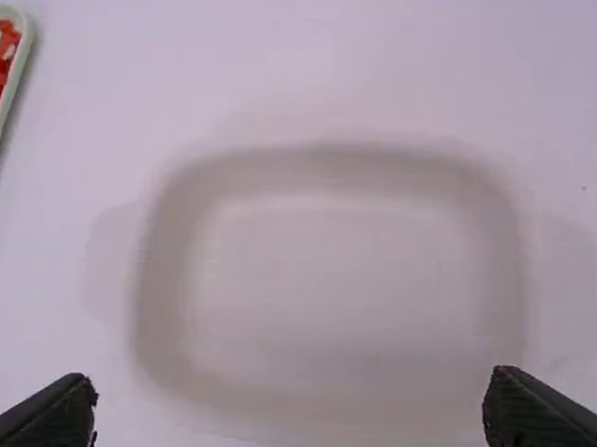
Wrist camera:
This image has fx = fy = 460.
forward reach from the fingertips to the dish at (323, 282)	141 millimeters.
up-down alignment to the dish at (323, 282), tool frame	62 millimeters down.
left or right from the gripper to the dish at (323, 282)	Right.
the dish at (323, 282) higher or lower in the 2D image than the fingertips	Higher.
